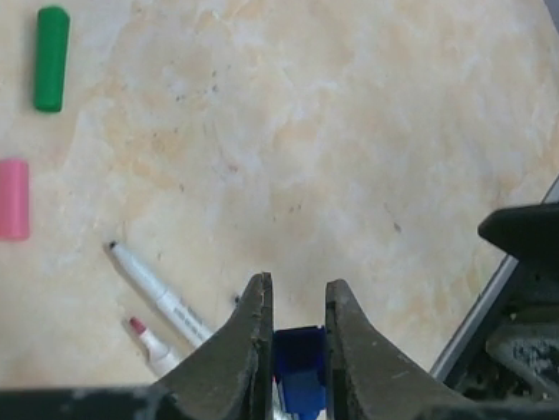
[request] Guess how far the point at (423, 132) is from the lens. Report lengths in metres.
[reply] approx. 0.370 m
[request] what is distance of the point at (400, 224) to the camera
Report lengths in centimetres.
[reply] approx. 34.7 cm
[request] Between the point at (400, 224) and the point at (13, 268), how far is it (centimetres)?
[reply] approx. 22.0 cm
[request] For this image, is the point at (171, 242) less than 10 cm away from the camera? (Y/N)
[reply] N
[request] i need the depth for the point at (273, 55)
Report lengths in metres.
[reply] approx. 0.307 m
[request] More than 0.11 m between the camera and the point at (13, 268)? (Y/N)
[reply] Y
